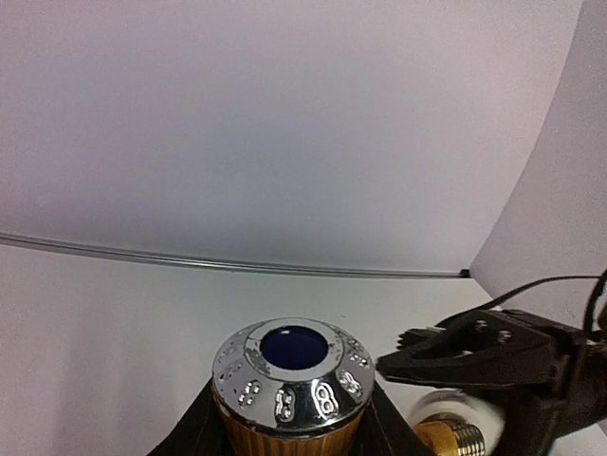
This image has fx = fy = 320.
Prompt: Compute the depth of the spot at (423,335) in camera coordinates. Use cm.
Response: 22 centimeters

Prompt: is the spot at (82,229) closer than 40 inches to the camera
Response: Yes

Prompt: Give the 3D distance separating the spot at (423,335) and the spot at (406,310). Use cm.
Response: 37 centimeters

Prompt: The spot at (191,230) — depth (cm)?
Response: 51 centimeters

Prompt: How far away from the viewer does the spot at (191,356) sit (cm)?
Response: 35 centimeters

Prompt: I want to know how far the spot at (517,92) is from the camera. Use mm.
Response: 557 millimeters

